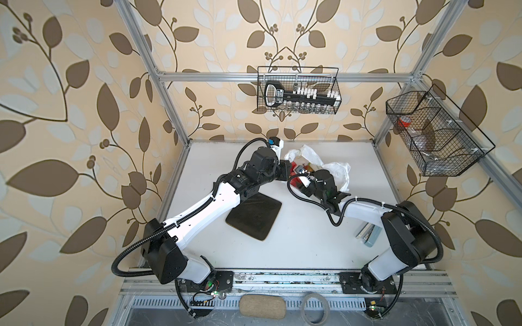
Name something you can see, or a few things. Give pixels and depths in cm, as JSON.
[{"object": "grey tape roll", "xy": [326, 305], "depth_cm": 71.3}, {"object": "red cup in basket", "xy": [404, 121], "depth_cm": 89.3}, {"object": "black socket tool set", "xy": [276, 96], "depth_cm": 86.3}, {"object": "beige sponge block", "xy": [268, 304], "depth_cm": 67.8}]
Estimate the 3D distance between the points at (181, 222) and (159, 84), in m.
0.79
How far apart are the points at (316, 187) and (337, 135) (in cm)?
60.7
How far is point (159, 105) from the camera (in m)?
1.01
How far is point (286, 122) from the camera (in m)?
1.16
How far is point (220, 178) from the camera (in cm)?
53.8
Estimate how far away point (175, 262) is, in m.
0.42
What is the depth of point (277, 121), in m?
1.16
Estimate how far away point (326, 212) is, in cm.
68.0
